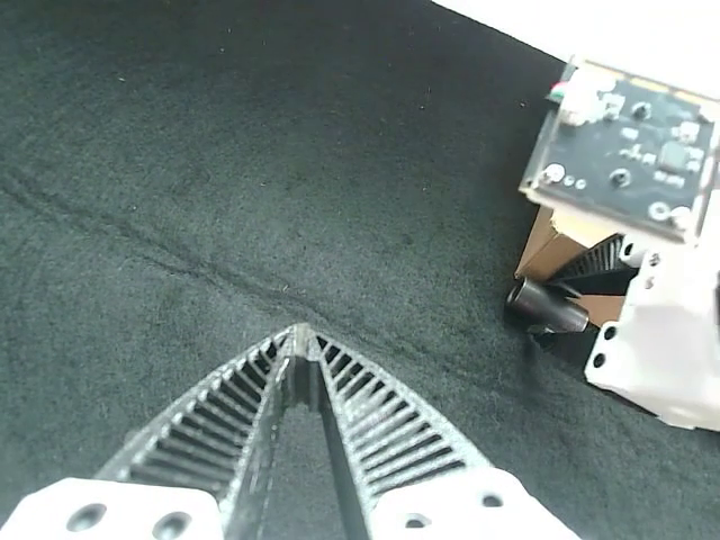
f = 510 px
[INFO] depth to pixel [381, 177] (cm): 25.3
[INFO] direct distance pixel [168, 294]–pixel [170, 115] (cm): 9.5
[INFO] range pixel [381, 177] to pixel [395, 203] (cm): 1.7
